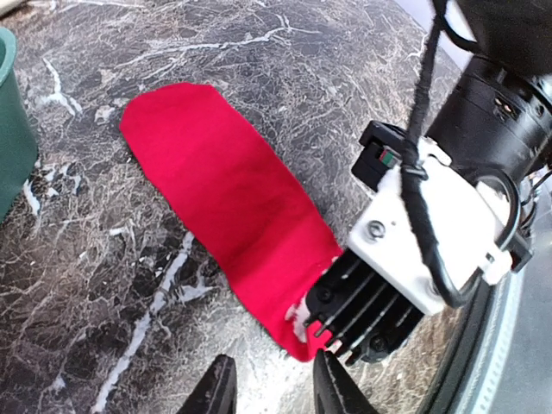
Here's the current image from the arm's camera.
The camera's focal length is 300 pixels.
Estimate how far from the lens the surface at column 308, row 364 is. Use centimeters. -> The camera sees the surface at column 308, row 364 at a depth of 16.8 cm.
I'd like the distance from the camera to the surface at column 259, row 358. Use centimeters. -> From where the picture was taken, the surface at column 259, row 358 is about 15.9 cm away.
How far off is the surface at column 477, row 49 from whoever took this picture in centimeters? -> In camera coordinates, the surface at column 477, row 49 has a depth of 9.8 cm.
distance from camera to the surface at column 178, row 401 in centimeters? -> The range from the camera to the surface at column 178, row 401 is 13.3 cm.
Tell me whether the surface at column 275, row 60 is closer to the camera than the surface at column 505, row 193. Return a boolean. -> false
what is distance of the surface at column 163, row 97 to the camera
Use centimeters. -> From where the picture was taken, the surface at column 163, row 97 is about 19.0 cm away.
